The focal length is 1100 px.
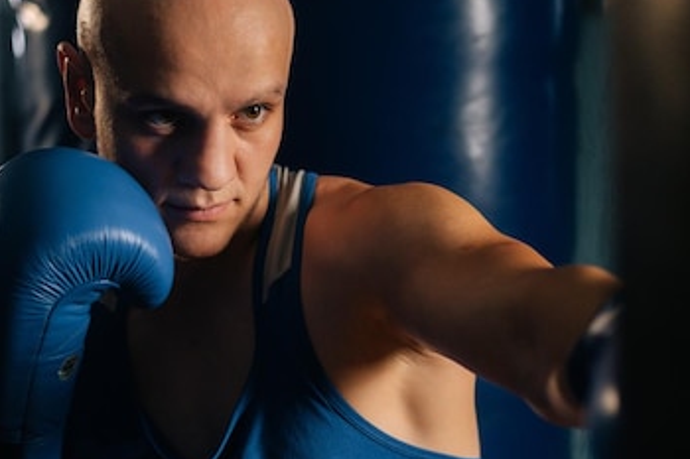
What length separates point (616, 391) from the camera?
386 millimetres

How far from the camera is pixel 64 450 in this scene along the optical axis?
123cm

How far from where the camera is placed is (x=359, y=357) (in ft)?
3.43

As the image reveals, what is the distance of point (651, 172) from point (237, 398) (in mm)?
831

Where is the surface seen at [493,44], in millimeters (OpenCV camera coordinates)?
(186, -231, 1371)

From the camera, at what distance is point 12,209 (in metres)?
0.97

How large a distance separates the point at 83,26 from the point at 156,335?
0.34 m

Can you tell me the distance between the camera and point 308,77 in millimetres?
1360

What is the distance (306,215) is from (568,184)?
0.50m

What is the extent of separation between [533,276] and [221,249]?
434 millimetres

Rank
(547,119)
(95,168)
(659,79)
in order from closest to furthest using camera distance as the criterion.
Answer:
(659,79), (95,168), (547,119)

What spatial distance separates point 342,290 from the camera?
3.38 feet

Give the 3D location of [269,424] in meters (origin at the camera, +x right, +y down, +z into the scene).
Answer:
(-0.07, 0.19, 1.08)

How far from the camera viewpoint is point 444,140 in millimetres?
1360

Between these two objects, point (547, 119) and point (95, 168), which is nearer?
point (95, 168)

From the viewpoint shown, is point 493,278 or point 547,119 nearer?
point 493,278

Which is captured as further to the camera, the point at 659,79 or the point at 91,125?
the point at 91,125

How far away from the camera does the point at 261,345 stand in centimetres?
108

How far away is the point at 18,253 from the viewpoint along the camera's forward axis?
953mm

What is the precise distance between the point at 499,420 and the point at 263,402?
1.53 feet

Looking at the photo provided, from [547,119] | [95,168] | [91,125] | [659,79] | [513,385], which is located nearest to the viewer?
[659,79]

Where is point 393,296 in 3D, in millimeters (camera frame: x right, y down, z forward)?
(42, 58, 954)

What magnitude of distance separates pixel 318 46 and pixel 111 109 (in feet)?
1.15
